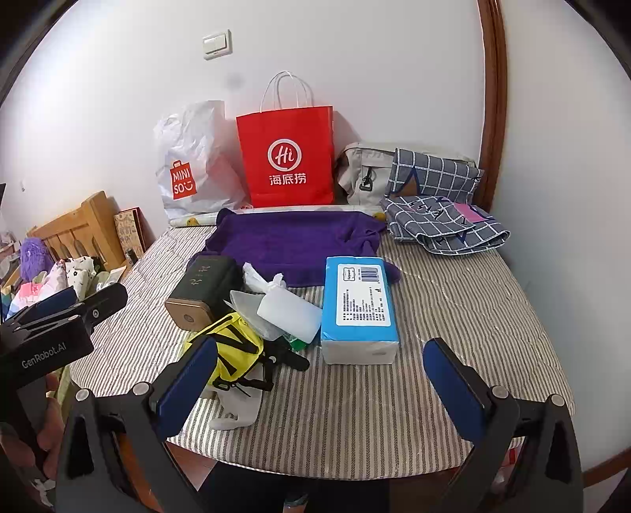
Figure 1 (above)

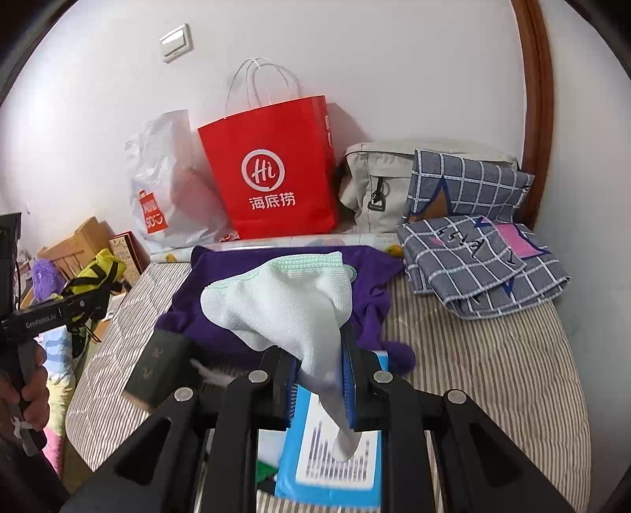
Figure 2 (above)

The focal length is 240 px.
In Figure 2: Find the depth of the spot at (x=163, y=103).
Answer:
I'd say 41.4cm.
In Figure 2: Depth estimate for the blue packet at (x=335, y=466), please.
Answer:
Its depth is about 15.2cm.
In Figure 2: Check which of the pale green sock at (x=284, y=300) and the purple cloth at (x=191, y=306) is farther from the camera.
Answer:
That would be the purple cloth.
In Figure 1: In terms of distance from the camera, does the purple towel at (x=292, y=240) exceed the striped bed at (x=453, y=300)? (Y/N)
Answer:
Y
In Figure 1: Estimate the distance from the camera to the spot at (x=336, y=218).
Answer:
Close to 55.3cm.
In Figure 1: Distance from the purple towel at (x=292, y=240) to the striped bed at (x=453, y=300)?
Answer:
I get 34.9cm.
